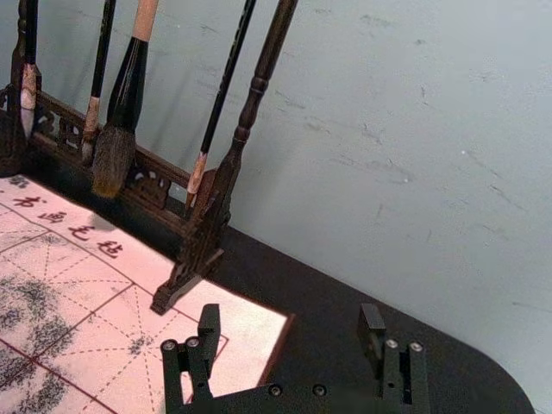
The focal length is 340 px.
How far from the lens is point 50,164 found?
41.1 cm

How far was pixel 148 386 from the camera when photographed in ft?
0.761

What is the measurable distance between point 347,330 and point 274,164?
203 mm

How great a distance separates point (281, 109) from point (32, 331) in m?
0.309

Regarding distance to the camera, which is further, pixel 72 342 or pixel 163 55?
pixel 163 55

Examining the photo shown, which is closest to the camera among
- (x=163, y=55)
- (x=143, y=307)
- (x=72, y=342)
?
(x=72, y=342)

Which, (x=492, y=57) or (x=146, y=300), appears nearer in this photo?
(x=146, y=300)

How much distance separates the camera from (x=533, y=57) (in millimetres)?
313

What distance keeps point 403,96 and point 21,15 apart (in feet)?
1.227

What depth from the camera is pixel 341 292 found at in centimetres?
40.3

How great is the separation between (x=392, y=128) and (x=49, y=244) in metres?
0.357

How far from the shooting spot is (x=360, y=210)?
39.7cm

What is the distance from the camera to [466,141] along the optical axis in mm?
347

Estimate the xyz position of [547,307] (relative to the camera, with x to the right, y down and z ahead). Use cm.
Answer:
(30.2, 11.1, 37.1)

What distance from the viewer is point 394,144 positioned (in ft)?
1.202

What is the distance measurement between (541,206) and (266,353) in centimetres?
31.2

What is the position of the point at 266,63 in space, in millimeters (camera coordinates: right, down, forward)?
(-5, -103, 242)

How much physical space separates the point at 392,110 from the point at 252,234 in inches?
8.77

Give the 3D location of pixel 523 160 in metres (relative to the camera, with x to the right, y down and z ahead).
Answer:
(0.251, -0.047, 0.338)

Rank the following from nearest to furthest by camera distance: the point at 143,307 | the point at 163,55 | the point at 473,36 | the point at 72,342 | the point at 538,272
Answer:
the point at 72,342 → the point at 143,307 → the point at 473,36 → the point at 538,272 → the point at 163,55

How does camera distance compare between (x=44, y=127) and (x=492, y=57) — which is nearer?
(x=492, y=57)

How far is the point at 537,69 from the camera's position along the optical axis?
0.315 meters

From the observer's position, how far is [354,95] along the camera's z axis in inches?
14.31
